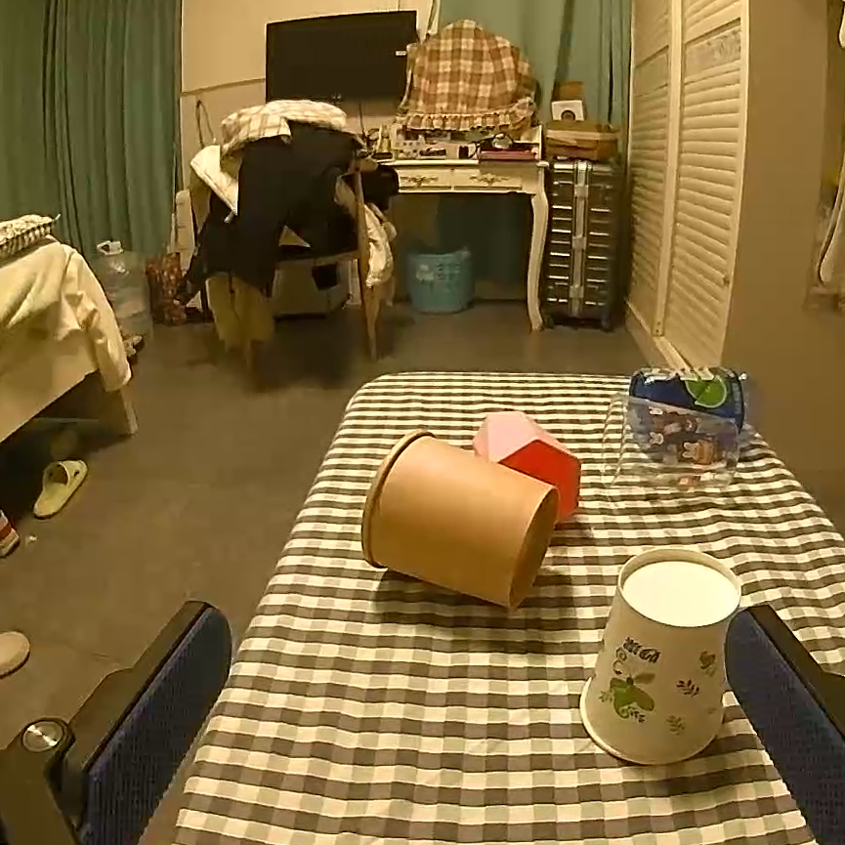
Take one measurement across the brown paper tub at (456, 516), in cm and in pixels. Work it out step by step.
True size ≈ 7.4 cm
Opposite edges: (433, 585), (481, 458)
Apparent size = √((481 - 433)² + (585 - 458)²) = 136 px
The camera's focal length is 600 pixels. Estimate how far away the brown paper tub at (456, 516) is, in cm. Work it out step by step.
Distance from the camera = focal length × true size / apparent size = 600 × 7.4 / 136 = 32.6 cm
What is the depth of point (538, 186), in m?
2.22
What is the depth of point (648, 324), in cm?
220.9
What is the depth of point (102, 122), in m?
2.59
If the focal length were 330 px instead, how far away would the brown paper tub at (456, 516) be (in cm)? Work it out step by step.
Distance from the camera = focal length × true size / apparent size = 330 × 7.4 / 136 = 18.0 cm
